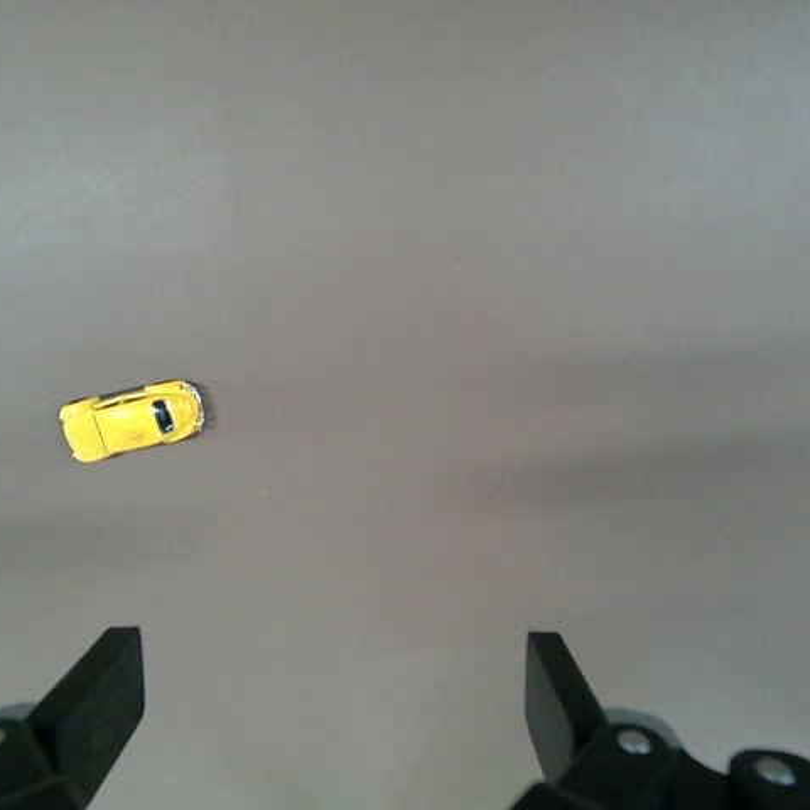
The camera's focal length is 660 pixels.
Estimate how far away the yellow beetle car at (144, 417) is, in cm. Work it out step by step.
Actual size ≈ 10.9 cm
Endpoints: (67, 435), (207, 403)
Apparent size = √((207 − 67)² + (435 − 403)²) = 144 px
Distance from the camera = focal length × actual size / apparent size = 660 × 10.9 / 144 = 50.0 cm
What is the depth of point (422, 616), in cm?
55.9
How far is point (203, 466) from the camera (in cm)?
52.7
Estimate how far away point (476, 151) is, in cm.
47.2
